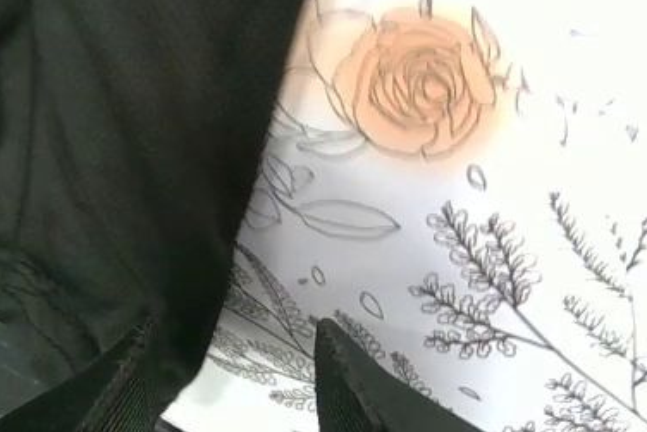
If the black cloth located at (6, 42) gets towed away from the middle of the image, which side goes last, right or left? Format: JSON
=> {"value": "right"}
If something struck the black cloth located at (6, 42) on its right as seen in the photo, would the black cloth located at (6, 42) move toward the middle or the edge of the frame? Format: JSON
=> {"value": "the edge"}
